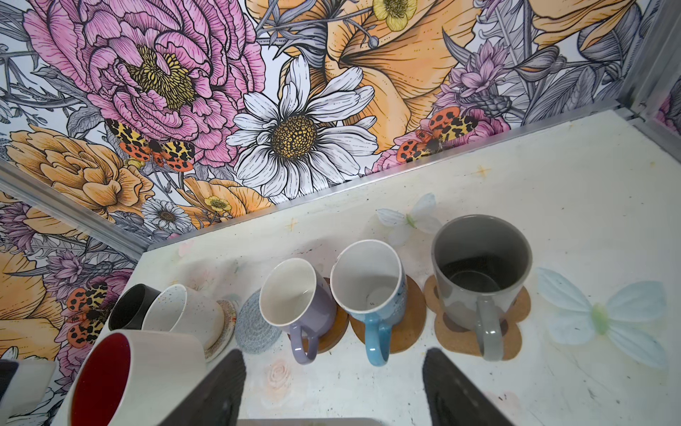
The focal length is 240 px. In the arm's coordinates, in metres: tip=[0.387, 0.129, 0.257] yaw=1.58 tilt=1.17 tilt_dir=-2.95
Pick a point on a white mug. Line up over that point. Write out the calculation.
White mug: pixel (183, 313)
Going straight down, the gripper lands at: (416, 403)
Offset right in the picture ≈ -0.310 m
Offset up in the picture ≈ 0.112 m
Picture right, in the arm's axes = (cos(yaw), sin(yaw)) = (cos(1.58), sin(1.58)) = (-0.009, 1.000)
Picture up, in the arm's axes = (-sin(yaw), cos(yaw)) = (-1.000, -0.009)
Move = offset right · picture right + offset up · picture up = -0.310 · (-0.009, 1.000) + 0.112 · (-1.000, -0.009) = (-0.109, -0.311) m
Target = tip + move = (0.387, 0.129) + (-0.109, -0.311) = (0.278, -0.182) m
Length of the move = √((-0.109)² + (-0.311)²) = 0.330 m
Lined up to begin with (within 0.02 m)? 0.330 ≥ 0.02, so no
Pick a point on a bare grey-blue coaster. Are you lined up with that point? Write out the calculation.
Bare grey-blue coaster: pixel (254, 327)
Going straight down, the gripper lands at: (416, 403)
Offset right in the picture ≈ -0.251 m
Offset up in the picture ≈ 0.110 m
Picture right, in the arm's axes = (cos(yaw), sin(yaw)) = (cos(1.58), sin(1.58)) = (-0.009, 1.000)
Picture up, in the arm's axes = (-sin(yaw), cos(yaw)) = (-1.000, -0.009)
Move = offset right · picture right + offset up · picture up = -0.251 · (-0.009, 1.000) + 0.110 · (-1.000, -0.009) = (-0.108, -0.252) m
Target = tip + move = (0.387, 0.129) + (-0.108, -0.252) = (0.279, -0.123) m
Length of the move = √((-0.108)² + (-0.252)²) = 0.274 m
Lined up (within 0.02 m)? 0.274 ≥ 0.02, so no
